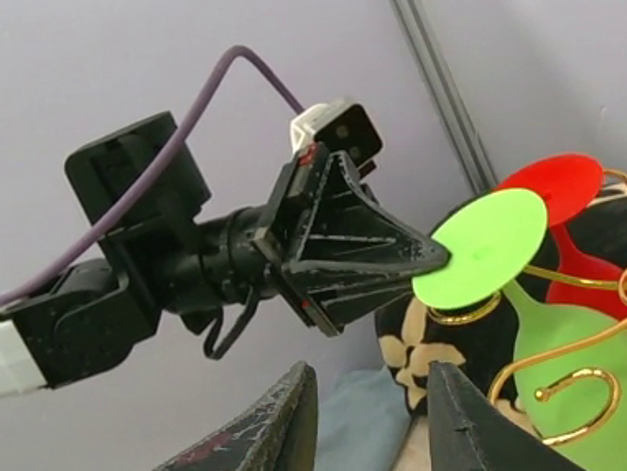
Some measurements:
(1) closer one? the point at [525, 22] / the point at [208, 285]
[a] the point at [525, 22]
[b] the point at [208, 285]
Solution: b
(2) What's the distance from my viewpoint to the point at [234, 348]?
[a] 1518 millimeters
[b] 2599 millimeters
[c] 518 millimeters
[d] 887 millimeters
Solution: d
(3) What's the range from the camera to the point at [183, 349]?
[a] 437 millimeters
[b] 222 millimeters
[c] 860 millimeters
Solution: c
